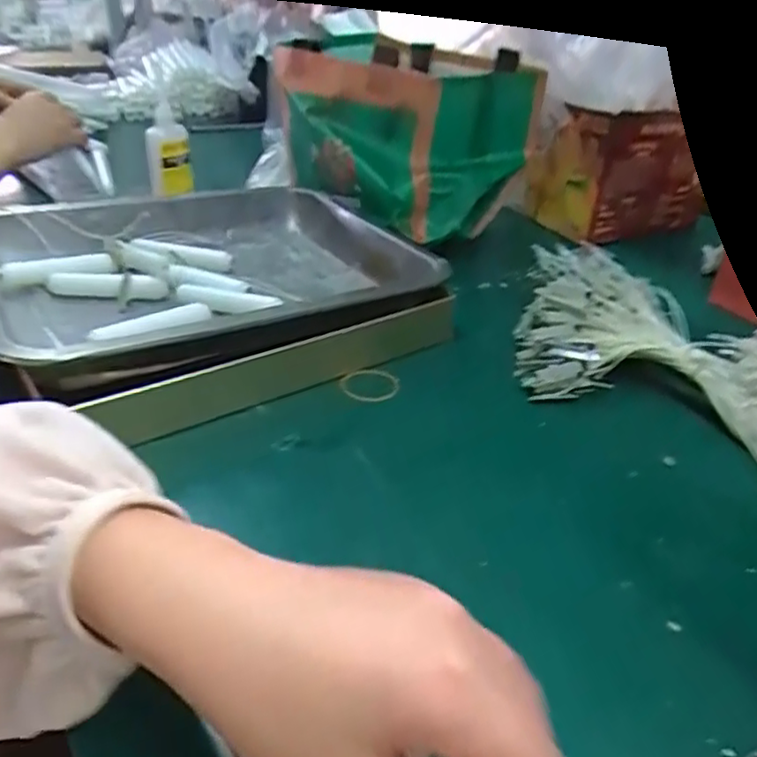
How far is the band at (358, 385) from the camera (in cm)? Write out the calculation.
Edge pixels: (338, 385), (400, 385)
True span ≈ 4.7 cm
Span in the image = 400 − 338 = 62 px
Focal length ≈ 670 px
Depth = focal length × true span ÷ span in the image = 670 × 4.7 ÷ 62 = 50.8 cm
